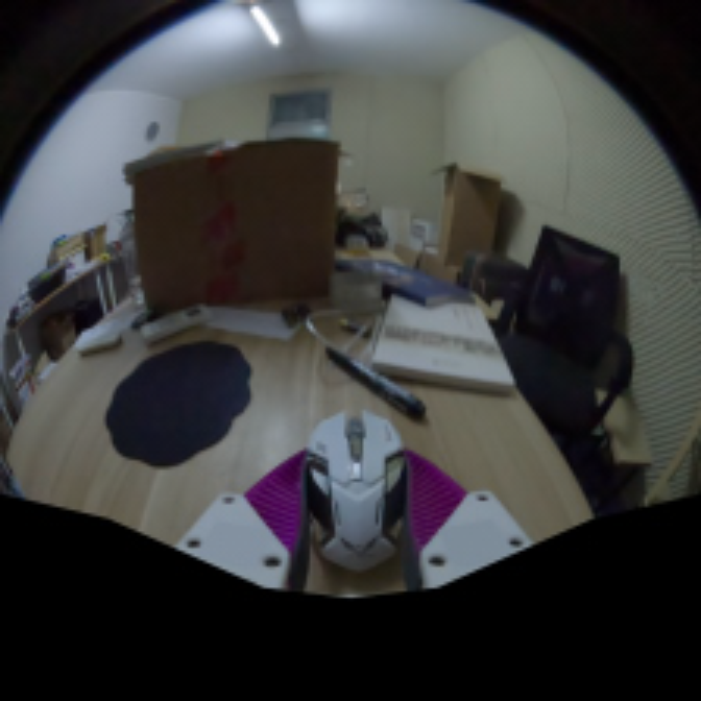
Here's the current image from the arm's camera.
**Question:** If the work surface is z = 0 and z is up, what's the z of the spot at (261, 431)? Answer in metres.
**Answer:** 0.000 m

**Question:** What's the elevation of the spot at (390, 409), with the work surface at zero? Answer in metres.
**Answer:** 0.000 m

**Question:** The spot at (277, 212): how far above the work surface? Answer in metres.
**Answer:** 0.168 m

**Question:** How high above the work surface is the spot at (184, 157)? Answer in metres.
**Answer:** 0.309 m

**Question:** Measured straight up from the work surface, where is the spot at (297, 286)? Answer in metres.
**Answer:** 0.023 m

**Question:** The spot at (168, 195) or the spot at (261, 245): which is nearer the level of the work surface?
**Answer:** The spot at (261, 245)

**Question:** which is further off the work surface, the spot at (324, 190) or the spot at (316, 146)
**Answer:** The spot at (316, 146)

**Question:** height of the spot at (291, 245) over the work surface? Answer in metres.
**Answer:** 0.105 m

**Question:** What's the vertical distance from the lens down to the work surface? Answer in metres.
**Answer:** 0.188 m

